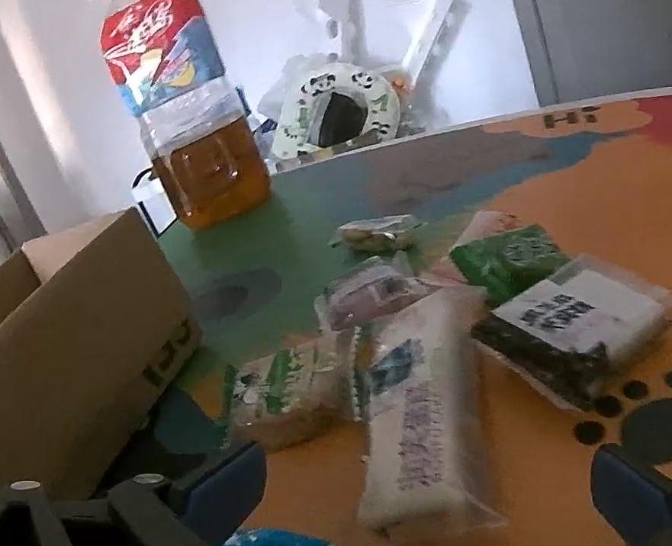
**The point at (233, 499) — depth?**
11.8 centimetres from the camera.

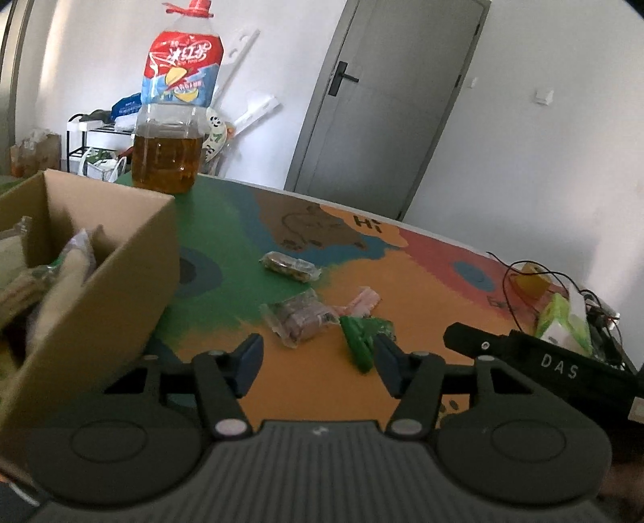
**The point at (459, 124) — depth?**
153.1 centimetres from the camera.

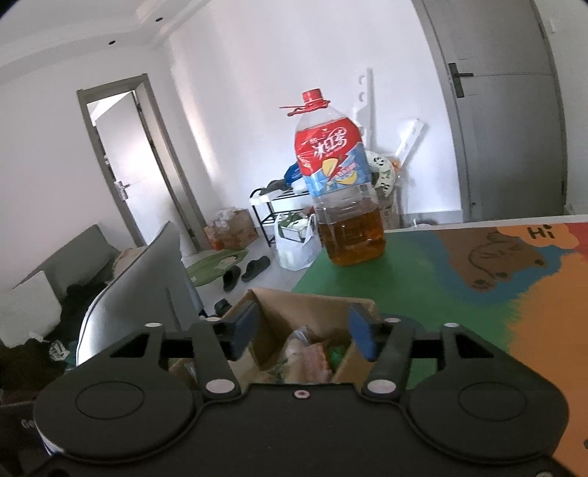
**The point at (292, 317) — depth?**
29.7 centimetres from the camera.

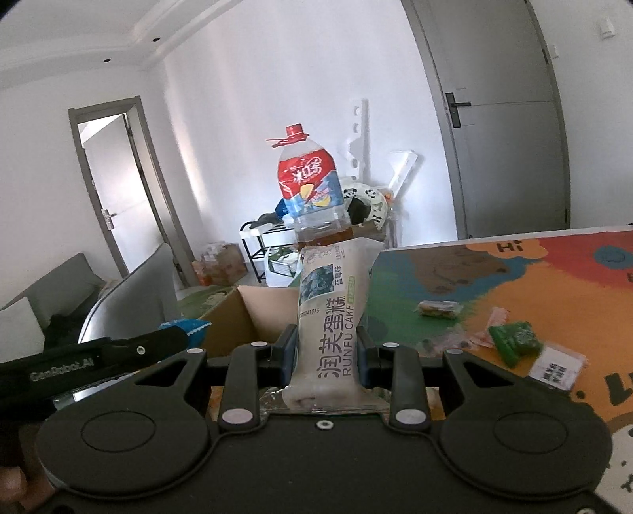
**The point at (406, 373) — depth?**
7.8 centimetres from the camera.

